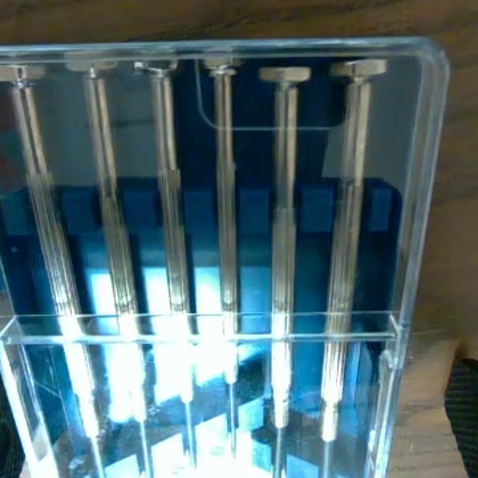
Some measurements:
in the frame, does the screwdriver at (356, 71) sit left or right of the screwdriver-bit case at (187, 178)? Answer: right
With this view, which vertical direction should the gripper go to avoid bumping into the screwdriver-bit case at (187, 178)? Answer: down
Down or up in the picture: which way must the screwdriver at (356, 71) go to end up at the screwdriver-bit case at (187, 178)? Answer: down
